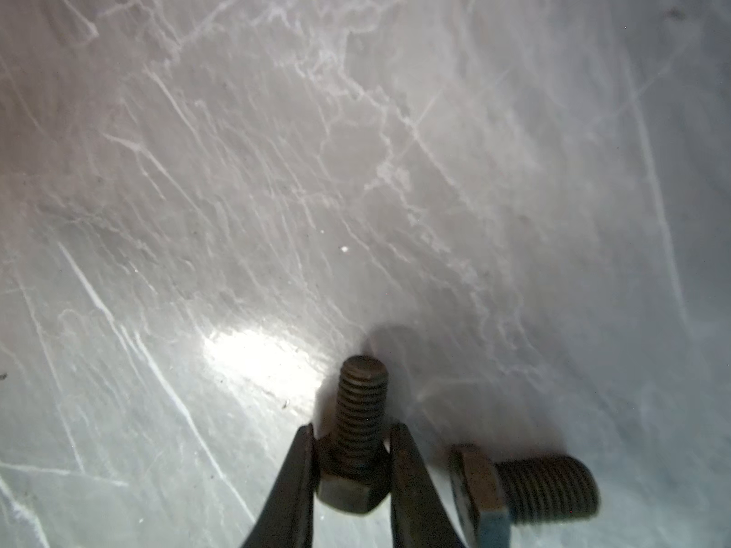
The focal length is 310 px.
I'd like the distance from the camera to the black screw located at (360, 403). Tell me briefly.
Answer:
3.3 inches, roughly.
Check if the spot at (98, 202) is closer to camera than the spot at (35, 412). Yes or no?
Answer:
Yes
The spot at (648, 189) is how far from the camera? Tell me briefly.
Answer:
3.0 inches, roughly.
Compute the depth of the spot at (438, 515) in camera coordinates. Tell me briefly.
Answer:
2.5 inches from the camera.
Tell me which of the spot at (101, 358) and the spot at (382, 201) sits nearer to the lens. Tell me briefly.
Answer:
The spot at (382, 201), I think.
